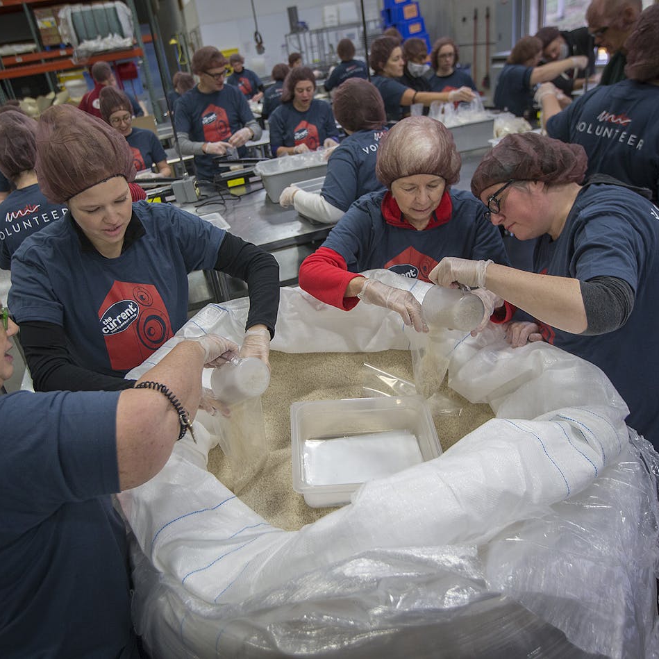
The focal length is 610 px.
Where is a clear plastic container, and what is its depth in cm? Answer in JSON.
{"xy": [355, 444], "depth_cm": 128.0}
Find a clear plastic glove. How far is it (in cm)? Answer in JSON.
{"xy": [460, 272], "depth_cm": 119.5}
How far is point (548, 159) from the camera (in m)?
1.239
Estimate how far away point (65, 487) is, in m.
0.806
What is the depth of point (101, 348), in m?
1.451
